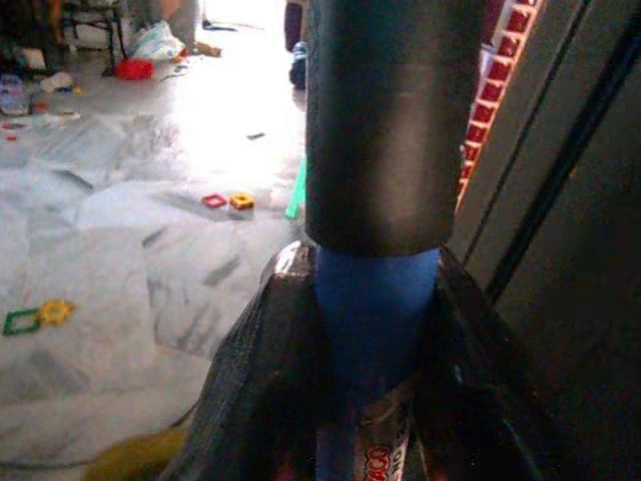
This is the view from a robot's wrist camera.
Looking at this photo, would you say the spot at (367,189) is nearer to the camera than the spot at (521,244)? (Y/N) -> Y
Depth estimate for the blue handle near (371,310), please. Measure in mm. A rough figure will do. -> 65
The spot at (88,387) — depth? Measure in mm. A rough figure will do. -> 874
please estimate depth for the spot at (391,286)
Measure in mm. A rough figure will do. -> 63
Judging from the image, how far is the blue handle near (371,310) from the spot at (391,286)? Measure in mm. A rough figure will do. -> 5
Is it the case that the spot at (60,314) is closer to the camera than the spot at (575,89)? (Y/N) -> N
